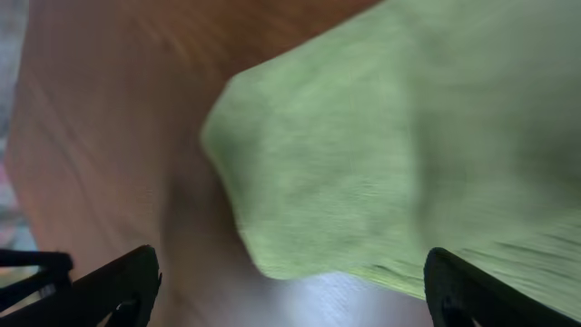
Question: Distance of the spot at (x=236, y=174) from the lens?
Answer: 23.1 cm

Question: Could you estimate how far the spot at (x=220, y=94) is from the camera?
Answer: 24.5 cm

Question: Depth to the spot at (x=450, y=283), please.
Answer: 7.9 cm

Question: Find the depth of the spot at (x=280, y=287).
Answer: 21.2 cm

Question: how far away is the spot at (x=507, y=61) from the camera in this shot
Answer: 13.6 cm

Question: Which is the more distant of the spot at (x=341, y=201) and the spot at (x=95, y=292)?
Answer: the spot at (x=341, y=201)

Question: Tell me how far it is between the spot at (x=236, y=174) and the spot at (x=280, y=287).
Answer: 9.0 cm

